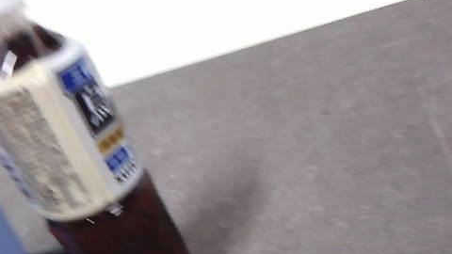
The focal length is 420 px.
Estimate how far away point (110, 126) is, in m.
0.208
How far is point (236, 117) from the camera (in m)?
0.487
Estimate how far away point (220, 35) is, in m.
0.657
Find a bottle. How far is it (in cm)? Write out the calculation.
Location: (34, 97)
Edge pixels: (13, 179), (115, 112)
Span in the image = sqrt((115 - 13)^2 + (179 - 112)^2) = 122 px
True span: about 5.6 cm
Distance from the camera = focal length * true span / span in the image = 420 * 5.6 / 122 = 19.3 cm
